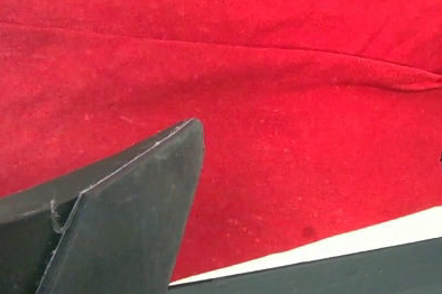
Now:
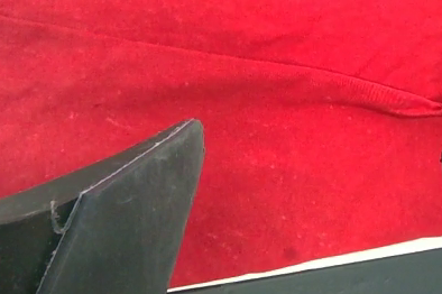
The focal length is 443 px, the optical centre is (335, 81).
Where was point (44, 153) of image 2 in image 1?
[64, 156]
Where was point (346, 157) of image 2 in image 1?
[355, 135]
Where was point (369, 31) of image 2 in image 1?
[369, 9]
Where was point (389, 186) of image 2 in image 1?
[399, 160]
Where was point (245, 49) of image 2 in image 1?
[249, 37]
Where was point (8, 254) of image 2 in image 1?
on the gripper
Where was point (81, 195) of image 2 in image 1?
on the gripper
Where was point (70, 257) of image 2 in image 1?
on the gripper
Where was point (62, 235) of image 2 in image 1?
on the gripper
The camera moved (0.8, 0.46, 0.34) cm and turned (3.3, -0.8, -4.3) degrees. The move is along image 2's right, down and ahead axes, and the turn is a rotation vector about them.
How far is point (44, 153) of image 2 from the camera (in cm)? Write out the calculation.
In image 1: (64, 156)
Lens distortion: too large to triangulate
Estimated depth ≈ 22.6 cm
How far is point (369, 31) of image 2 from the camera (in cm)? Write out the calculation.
In image 1: (369, 9)
Lens distortion: small
Without the rotation = (369, 9) rotated by (-3.3, 0.8, 4.3) degrees = (379, 38)
Shift in x = 379 - 369 = 10 px
Pixels from centre = 379 - 335 = 44 px
Depth = (focal length · move right - pixels from centre · move ahead) / shift = (443 · 0.8 - 44 · 0.34) / 10 = (354.4 - 14.96) / 10 = 339.44 / 10 = 33.9 cm
